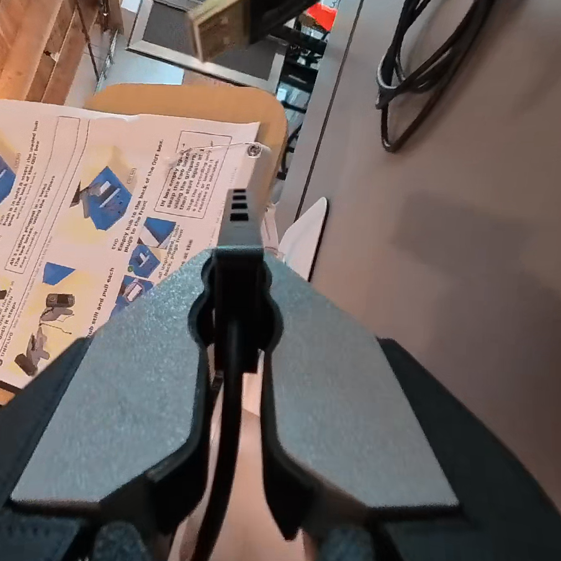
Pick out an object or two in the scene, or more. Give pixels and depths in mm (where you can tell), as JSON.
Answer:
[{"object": "coiled black cable", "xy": [448, 16]}, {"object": "slim black USB hub", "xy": [240, 224], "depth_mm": 125}, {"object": "instruction sheet", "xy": [51, 224], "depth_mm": 424}]

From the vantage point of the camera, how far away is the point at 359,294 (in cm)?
30.6

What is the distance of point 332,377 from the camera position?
8.6 cm

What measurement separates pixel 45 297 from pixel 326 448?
400 millimetres

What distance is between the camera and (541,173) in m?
0.183

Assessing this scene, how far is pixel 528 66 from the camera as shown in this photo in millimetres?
216

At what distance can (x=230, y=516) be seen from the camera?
1.358 ft

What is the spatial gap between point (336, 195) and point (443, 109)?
15.9 centimetres

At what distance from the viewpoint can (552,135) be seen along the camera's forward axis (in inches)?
7.26

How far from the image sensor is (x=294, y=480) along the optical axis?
2.72 inches

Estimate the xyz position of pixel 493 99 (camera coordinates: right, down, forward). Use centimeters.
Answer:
(10.2, -8.8, 23.4)

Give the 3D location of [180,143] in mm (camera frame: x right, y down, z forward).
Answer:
(-96, -127, 415)

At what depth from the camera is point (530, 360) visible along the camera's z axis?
6.16 inches
